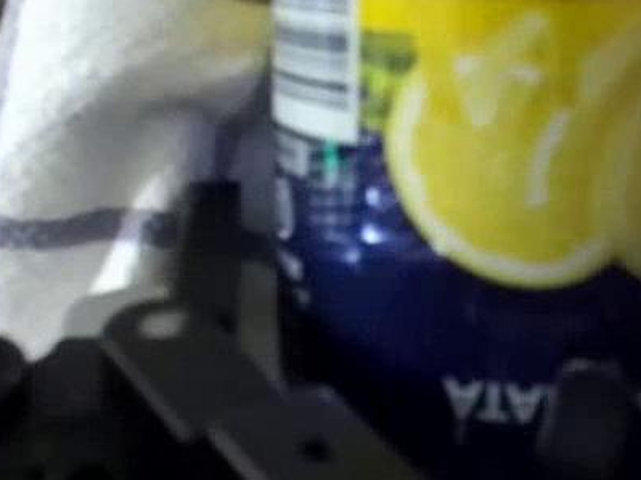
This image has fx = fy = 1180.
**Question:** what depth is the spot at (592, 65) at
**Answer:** approx. 11.4 cm

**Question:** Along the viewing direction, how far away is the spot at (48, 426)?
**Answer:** approx. 11.2 cm

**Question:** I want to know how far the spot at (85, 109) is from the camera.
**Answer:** approx. 15.1 cm

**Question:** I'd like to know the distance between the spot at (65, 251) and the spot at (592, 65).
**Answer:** approx. 7.8 cm

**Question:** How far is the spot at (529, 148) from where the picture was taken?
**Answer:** approx. 11.7 cm

